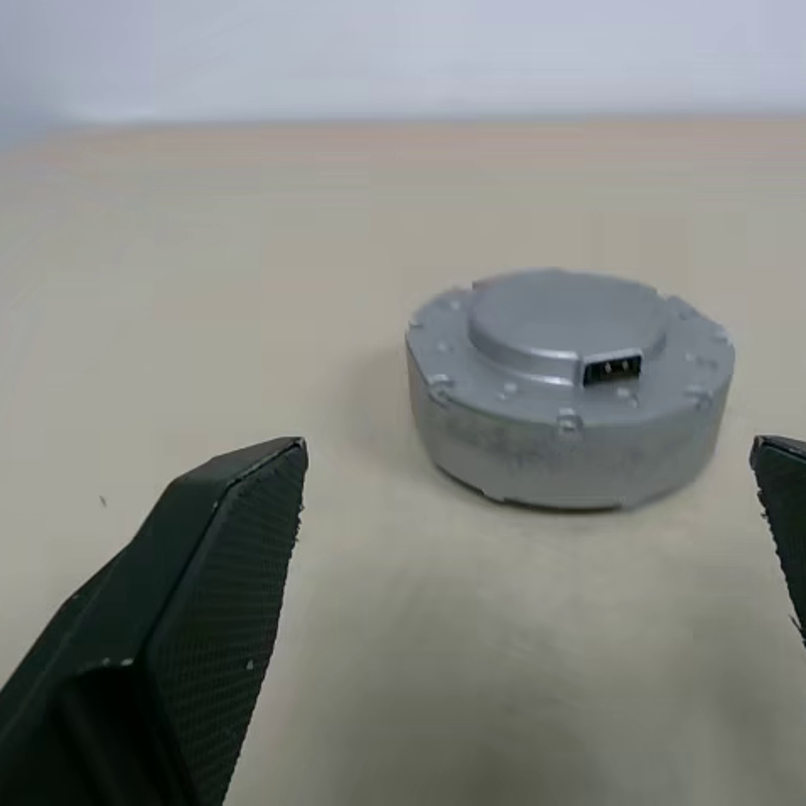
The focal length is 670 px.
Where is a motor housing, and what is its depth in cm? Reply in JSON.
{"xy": [564, 449], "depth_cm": 16.8}
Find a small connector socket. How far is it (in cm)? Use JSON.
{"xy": [612, 366], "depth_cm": 17.5}
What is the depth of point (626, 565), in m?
0.159
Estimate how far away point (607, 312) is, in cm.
19.2
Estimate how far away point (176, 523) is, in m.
0.068
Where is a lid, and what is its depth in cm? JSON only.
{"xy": [567, 408], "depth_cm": 16.8}
